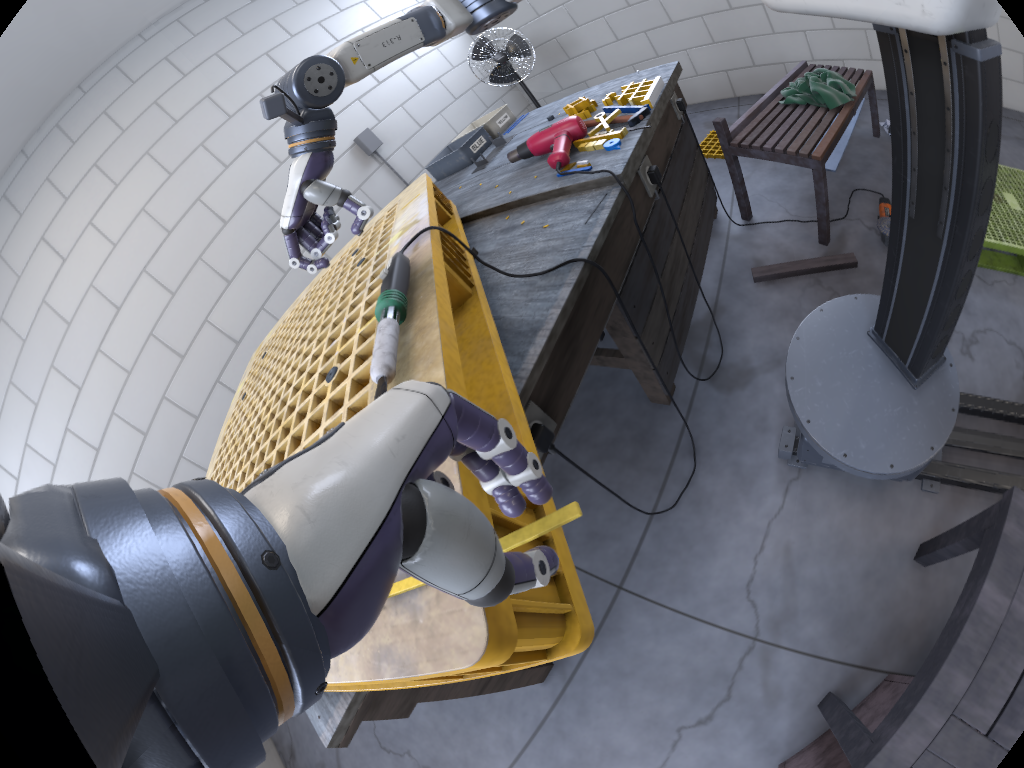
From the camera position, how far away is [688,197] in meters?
1.042

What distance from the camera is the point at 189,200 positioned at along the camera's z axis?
1206mm

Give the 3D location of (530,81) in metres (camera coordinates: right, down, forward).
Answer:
(0.160, -2.614, 2.479)

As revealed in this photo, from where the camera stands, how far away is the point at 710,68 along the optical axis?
1.698 metres

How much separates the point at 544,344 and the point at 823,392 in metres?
0.615

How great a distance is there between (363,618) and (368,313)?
54.1 cm

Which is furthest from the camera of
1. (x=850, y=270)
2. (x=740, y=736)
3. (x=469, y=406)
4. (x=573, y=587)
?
(x=850, y=270)

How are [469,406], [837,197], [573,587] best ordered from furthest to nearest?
[837,197] > [573,587] > [469,406]

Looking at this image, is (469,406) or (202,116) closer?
(469,406)

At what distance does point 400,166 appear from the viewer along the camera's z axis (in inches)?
79.95

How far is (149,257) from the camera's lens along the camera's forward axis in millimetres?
1117

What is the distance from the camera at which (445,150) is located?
4.901 feet

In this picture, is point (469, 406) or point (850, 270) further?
point (850, 270)

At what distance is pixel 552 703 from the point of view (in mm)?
769

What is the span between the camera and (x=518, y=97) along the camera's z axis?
2.606 metres

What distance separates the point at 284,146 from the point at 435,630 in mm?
2306

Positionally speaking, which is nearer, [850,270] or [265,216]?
[850,270]

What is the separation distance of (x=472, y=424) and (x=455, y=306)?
0.507m

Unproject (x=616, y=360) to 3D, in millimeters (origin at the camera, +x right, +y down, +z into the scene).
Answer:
(301, -68, 1046)

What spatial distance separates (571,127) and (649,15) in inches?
84.97

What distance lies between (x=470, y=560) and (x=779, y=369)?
3.782 feet

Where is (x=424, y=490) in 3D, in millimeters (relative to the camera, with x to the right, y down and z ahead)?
(-24, 29, 97)

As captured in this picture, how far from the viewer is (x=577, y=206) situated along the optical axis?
27.32 inches
